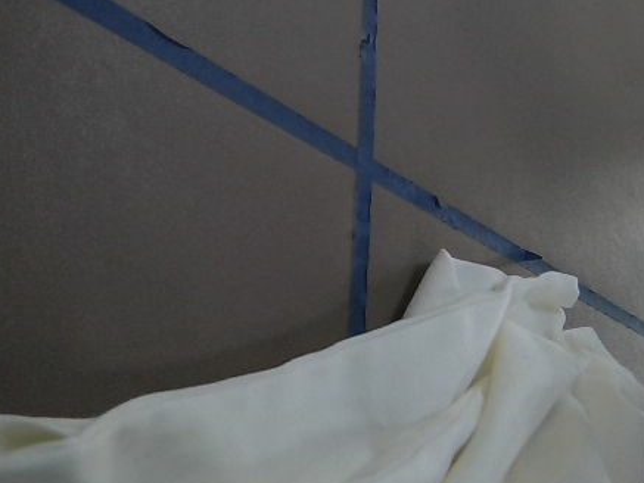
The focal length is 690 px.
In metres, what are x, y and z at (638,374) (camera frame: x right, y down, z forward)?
(0.197, 0.083, 0.440)

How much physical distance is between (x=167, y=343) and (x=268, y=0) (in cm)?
13.5

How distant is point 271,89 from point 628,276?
12.59 inches

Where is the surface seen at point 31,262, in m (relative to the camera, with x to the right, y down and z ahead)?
(-0.072, 0.005, 0.165)

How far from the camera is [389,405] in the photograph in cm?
23.0

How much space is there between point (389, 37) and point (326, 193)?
97 mm

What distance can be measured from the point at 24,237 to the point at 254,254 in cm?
7.6

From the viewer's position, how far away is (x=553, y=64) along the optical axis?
0.45m

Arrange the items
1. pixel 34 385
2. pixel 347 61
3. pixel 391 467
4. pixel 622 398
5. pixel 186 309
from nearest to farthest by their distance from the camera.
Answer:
1. pixel 34 385
2. pixel 186 309
3. pixel 391 467
4. pixel 347 61
5. pixel 622 398

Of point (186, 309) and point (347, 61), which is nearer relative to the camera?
point (186, 309)

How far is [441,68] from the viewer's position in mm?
340

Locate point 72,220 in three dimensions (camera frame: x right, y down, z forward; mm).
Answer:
(-65, -6, 175)

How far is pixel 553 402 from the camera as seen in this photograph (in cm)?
28.9

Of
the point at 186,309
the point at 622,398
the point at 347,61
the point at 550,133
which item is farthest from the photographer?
the point at 550,133

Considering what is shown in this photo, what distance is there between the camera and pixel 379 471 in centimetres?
21.6

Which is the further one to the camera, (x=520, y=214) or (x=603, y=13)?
(x=603, y=13)

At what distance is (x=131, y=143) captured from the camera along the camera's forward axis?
0.638 ft

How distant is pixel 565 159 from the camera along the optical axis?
42.8 cm

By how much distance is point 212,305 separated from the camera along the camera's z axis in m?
0.20

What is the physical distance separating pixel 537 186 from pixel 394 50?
0.422ft

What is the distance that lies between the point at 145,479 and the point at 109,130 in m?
0.10

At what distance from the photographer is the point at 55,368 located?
0.16 meters

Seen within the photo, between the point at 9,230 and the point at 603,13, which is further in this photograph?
the point at 603,13
